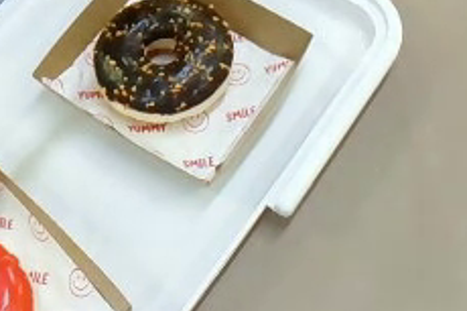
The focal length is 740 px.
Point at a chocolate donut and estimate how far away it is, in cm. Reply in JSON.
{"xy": [165, 55], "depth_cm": 48.4}
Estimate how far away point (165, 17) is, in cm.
49.7
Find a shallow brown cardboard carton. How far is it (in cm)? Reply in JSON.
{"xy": [250, 17], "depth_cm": 50.6}
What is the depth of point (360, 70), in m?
0.476
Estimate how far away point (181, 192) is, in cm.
46.8
